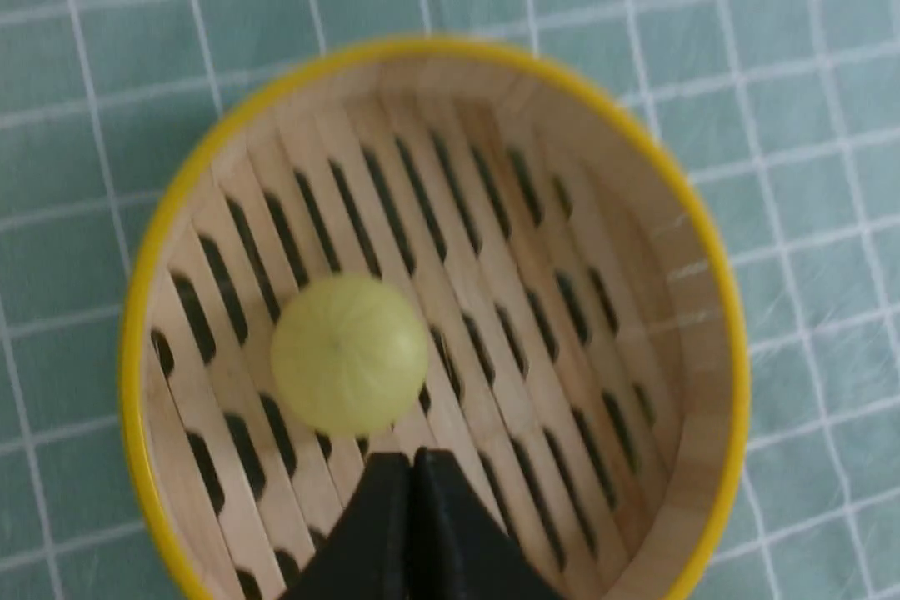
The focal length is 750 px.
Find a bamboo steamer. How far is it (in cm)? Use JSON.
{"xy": [690, 274], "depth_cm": 28.9}
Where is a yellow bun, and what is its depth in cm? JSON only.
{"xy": [347, 355], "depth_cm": 25.0}
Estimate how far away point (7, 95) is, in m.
0.299
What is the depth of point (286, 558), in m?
0.269
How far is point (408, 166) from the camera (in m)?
0.296
